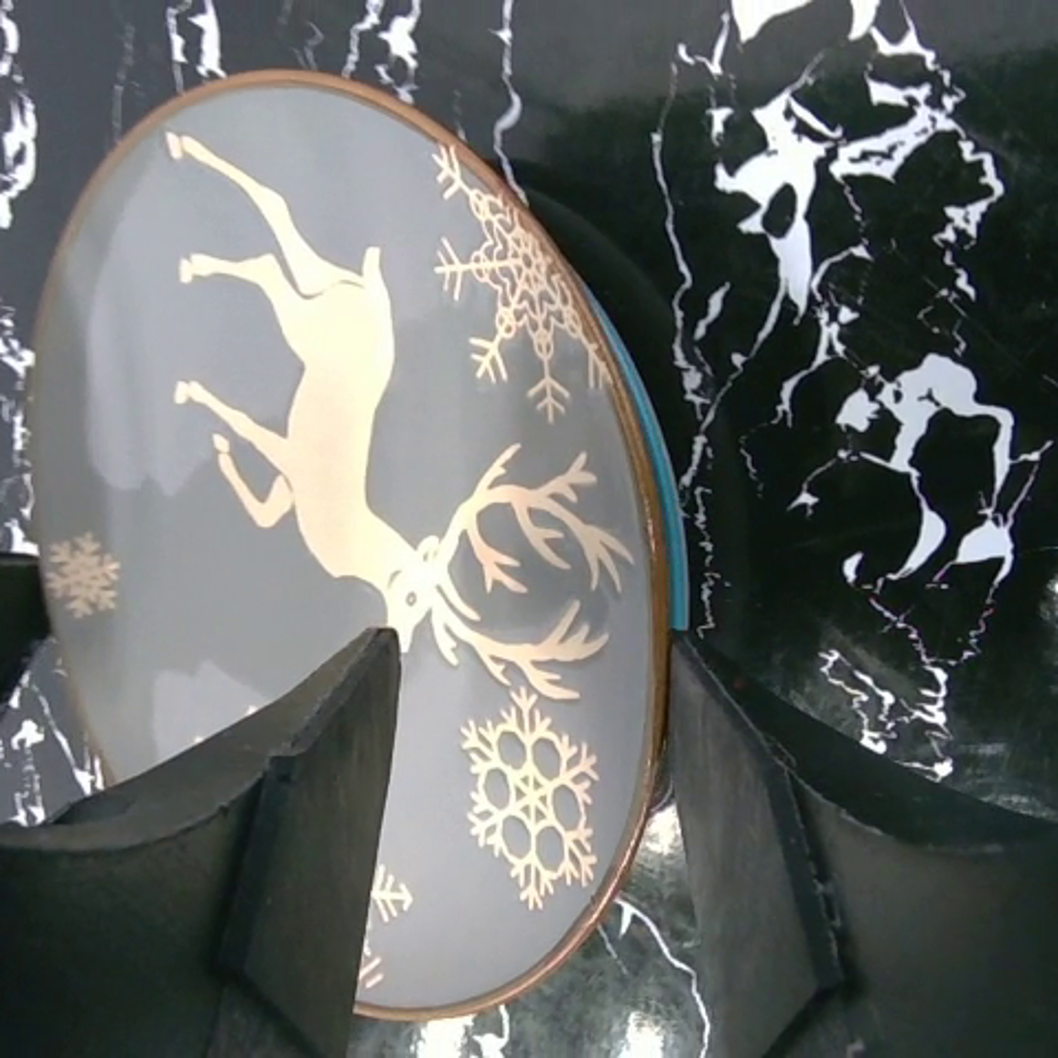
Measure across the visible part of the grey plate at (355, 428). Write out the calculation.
Physical size ~ 21.3 cm
Edge pixels: (264, 77), (439, 1012)
Size in pixels = sqrt((439 - 264)**2 + (1012 - 77)**2) = 951 px
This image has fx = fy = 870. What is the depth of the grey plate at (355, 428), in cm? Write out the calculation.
Distance = focal length * physical size / size in pixels = 870 * 21.3 / 951 = 19.5 cm
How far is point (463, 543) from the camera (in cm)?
18.8
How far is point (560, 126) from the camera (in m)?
0.186
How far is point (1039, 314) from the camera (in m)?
0.149
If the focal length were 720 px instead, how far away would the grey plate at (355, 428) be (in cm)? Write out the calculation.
Distance = focal length * physical size / size in pixels = 720 * 21.3 / 951 = 16.1 cm
